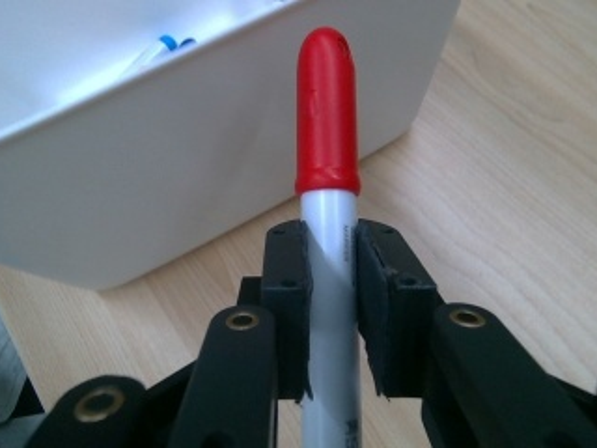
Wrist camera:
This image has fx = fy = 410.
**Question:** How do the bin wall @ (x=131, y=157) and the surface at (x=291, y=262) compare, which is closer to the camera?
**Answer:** The surface at (x=291, y=262).

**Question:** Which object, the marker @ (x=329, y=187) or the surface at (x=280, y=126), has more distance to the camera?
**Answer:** The farther one is the surface at (x=280, y=126).

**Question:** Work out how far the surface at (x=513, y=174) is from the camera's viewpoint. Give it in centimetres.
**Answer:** Looks like 25.3 cm.

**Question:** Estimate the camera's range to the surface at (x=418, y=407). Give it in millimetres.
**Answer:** Estimated at 210 mm.

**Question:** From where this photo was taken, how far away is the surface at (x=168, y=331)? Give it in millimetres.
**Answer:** Somewhere near 232 mm.

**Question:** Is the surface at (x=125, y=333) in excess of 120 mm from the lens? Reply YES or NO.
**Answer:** YES.

